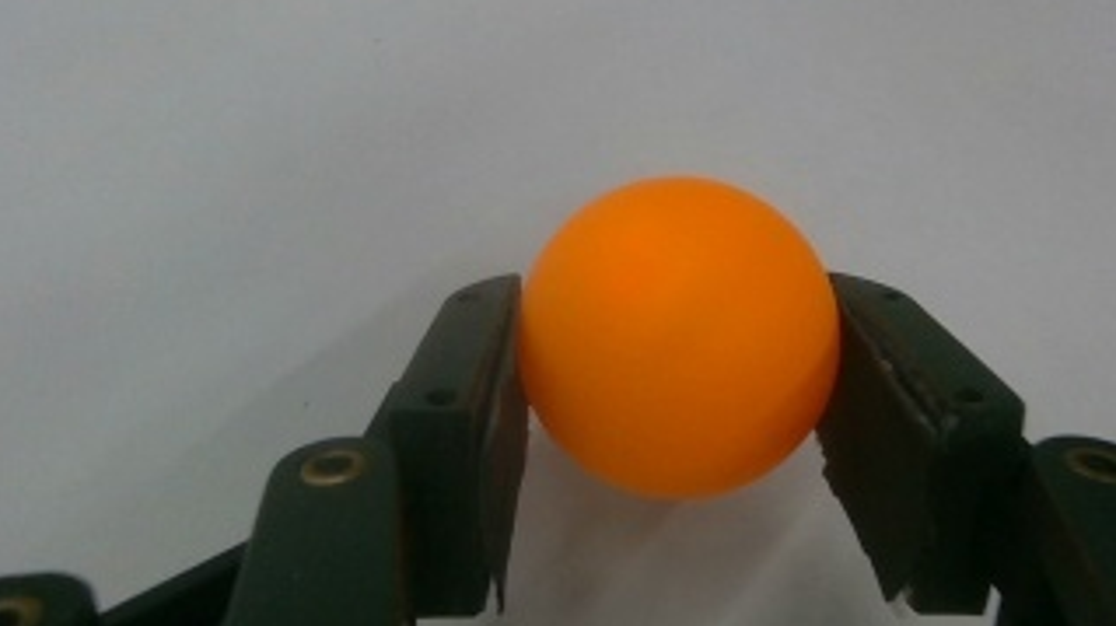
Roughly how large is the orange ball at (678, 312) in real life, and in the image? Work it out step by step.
True span ≈ 3.4 cm
Edges: (678, 180), (678, 498)
Span in the image = 498 − 180 = 318 px
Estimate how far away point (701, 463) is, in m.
0.077
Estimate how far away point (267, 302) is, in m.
0.132
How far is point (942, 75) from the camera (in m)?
0.181
